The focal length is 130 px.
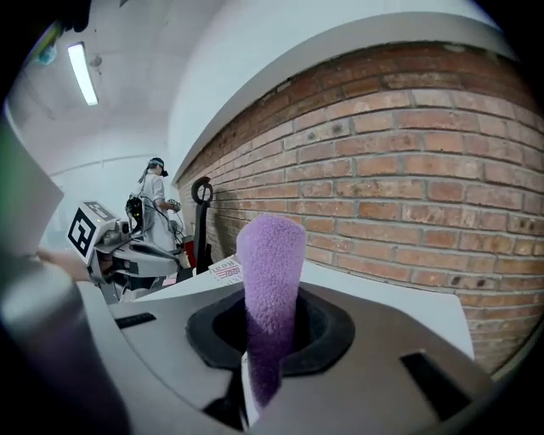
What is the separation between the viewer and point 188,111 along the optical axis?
0.805 m

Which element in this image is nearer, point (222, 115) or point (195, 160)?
point (222, 115)

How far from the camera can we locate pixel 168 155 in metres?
2.060

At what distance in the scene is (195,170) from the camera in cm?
125.5

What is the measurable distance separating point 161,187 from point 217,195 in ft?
2.233

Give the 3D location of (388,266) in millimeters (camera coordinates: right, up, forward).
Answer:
(337, -146, 285)

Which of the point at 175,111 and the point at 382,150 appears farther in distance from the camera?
the point at 175,111

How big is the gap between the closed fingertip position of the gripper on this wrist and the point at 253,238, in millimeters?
52

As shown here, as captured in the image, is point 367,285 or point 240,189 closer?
point 367,285

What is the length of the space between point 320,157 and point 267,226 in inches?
15.17

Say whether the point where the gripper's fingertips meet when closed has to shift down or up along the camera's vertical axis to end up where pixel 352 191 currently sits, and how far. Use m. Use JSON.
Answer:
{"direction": "up", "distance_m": 0.123}

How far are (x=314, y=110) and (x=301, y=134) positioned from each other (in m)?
0.092

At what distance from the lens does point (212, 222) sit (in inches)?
44.52

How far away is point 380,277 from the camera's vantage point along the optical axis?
304 mm

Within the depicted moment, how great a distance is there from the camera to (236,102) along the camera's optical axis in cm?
43.0

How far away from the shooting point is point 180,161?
115.3 centimetres

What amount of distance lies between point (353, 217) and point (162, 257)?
1.348m

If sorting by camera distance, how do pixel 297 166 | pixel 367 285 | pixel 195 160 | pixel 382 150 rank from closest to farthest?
1. pixel 382 150
2. pixel 367 285
3. pixel 297 166
4. pixel 195 160

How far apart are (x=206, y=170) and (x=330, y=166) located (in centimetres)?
103.6

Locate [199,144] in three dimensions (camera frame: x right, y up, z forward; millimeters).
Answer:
(-543, 528, 804)

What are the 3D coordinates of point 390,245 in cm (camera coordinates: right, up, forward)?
(32.5, -8.2, 27.8)

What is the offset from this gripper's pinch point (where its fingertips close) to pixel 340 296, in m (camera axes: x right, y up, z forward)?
(0.182, -0.157, 0.173)

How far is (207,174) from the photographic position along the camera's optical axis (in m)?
1.008

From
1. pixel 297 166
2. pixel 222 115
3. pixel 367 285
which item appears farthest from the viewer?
pixel 222 115

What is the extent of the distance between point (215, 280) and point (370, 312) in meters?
0.464

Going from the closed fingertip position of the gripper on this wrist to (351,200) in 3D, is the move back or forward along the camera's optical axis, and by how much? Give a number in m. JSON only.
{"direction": "forward", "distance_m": 0.229}

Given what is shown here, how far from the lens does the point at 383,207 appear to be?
279mm
